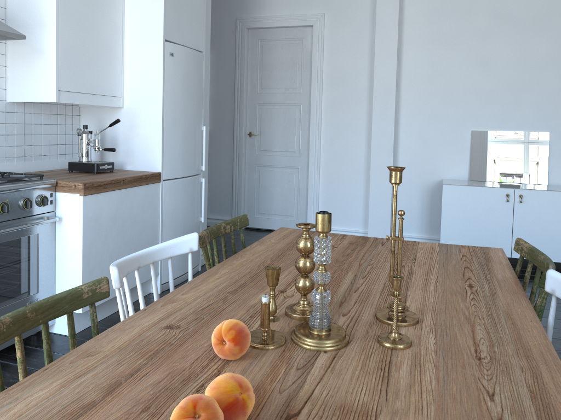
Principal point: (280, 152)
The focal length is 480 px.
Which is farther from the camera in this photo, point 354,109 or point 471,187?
point 354,109

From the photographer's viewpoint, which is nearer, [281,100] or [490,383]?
[490,383]

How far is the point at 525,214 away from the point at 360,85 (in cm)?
204

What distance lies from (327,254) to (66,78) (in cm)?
240

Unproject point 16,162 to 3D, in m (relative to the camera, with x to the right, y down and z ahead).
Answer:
(-1.69, 0.06, 3.08)

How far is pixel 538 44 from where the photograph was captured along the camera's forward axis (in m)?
4.63

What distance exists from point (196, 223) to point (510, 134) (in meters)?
3.14

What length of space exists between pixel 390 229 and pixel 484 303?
142 inches

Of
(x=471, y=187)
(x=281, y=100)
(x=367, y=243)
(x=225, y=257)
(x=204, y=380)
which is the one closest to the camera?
(x=204, y=380)

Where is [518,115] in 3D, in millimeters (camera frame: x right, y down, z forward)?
(2323, -366, 4707)

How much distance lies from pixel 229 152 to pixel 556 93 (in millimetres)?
3466

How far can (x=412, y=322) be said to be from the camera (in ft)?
4.09

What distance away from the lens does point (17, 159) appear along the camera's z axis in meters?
3.09

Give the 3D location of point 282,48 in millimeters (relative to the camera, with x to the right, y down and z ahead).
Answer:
(28, -1190, 5498)

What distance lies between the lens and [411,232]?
5077mm

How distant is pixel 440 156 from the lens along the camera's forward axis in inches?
195

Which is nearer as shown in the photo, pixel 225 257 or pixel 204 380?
pixel 204 380

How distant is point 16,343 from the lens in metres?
1.02

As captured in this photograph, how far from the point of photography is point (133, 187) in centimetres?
312

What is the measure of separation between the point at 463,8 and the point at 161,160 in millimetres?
3371

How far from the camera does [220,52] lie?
5690mm

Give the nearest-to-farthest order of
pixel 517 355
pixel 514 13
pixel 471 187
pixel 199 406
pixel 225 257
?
pixel 199 406 → pixel 517 355 → pixel 225 257 → pixel 471 187 → pixel 514 13

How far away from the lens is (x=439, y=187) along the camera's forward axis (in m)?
4.97
